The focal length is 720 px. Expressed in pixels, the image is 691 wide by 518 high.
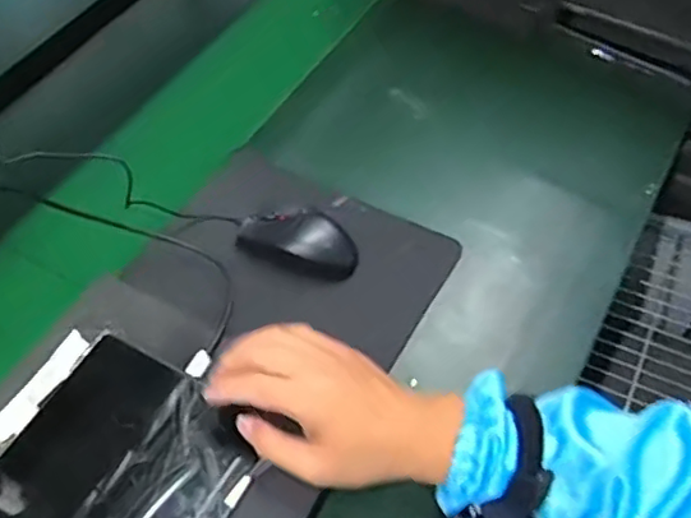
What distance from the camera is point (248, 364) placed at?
481mm

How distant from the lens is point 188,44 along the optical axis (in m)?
1.88

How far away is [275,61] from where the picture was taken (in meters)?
0.76

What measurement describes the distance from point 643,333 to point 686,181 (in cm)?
16.8

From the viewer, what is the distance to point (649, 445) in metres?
0.46

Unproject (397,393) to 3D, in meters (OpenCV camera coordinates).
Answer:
(0.033, 0.093, 0.495)

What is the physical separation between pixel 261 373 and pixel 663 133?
1.877 ft

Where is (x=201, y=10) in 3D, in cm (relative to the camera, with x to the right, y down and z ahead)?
(-37.6, -62.8, 180.3)

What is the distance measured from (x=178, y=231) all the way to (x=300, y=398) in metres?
0.26

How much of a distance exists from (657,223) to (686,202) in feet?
0.19

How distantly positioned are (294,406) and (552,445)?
0.534 ft

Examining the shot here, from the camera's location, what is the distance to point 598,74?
2.779 ft

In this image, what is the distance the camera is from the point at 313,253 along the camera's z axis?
0.62 metres

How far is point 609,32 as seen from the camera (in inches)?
31.46

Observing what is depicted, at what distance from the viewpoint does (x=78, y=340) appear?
56.0 centimetres

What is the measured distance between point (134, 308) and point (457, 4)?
57.4cm

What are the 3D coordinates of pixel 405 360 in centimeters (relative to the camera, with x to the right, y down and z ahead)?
(4.8, 8.9, 63.0)

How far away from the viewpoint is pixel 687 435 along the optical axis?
463 millimetres
